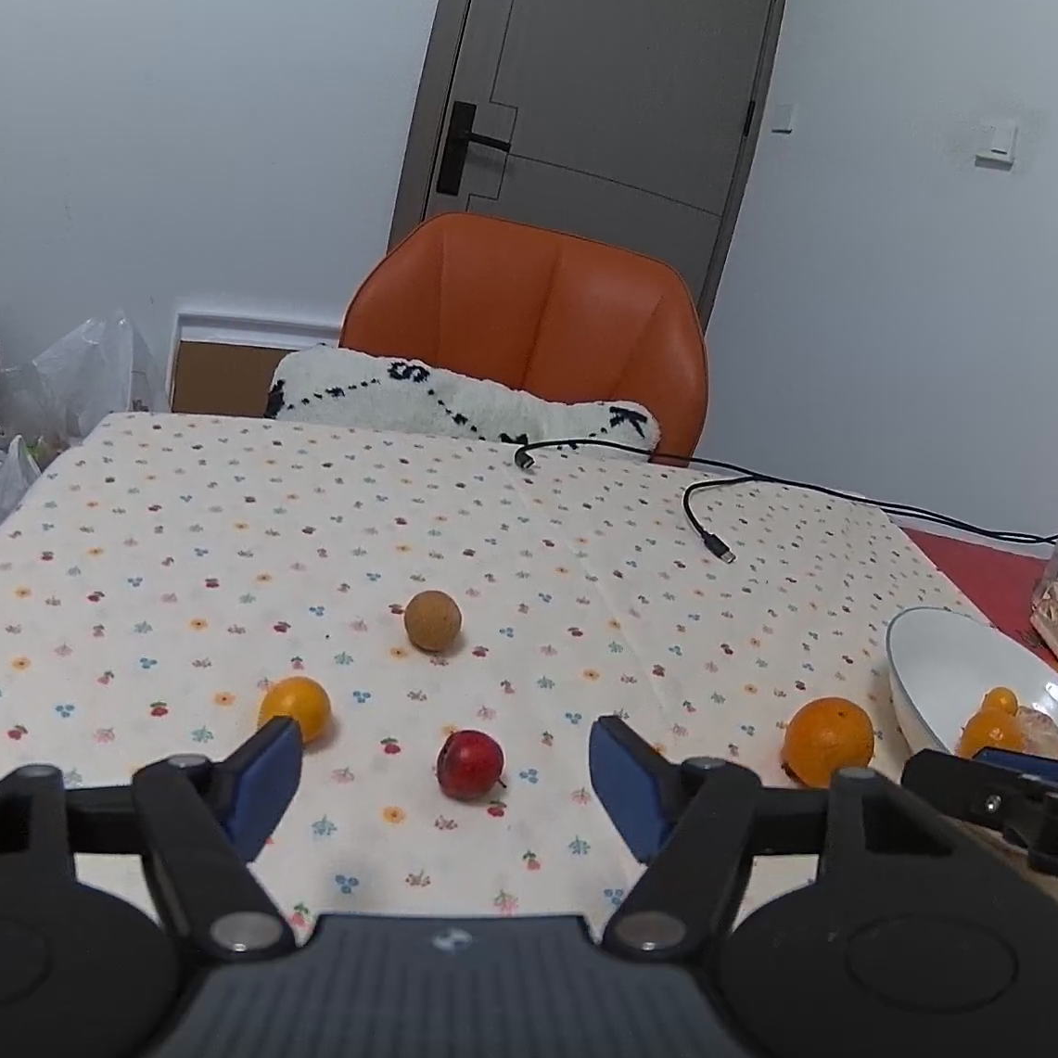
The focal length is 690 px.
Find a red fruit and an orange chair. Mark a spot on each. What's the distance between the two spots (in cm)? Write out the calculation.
Red fruit: pixel (469, 761), depth ≈ 22.8 cm
Orange chair: pixel (532, 326), depth ≈ 89.4 cm
Gap across the image ≈ 40.5 cm
Depth gap = 89.4 − 22.8 = 66.6 cm
Distance = √(gap across the image² + depth gap²) = √(40.5² + 66.6²) = 77.9 cm
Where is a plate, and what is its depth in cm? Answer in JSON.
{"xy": [949, 661], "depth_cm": 34.9}
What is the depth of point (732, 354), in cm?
162.7
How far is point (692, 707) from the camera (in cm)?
30.5
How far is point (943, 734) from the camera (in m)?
0.31
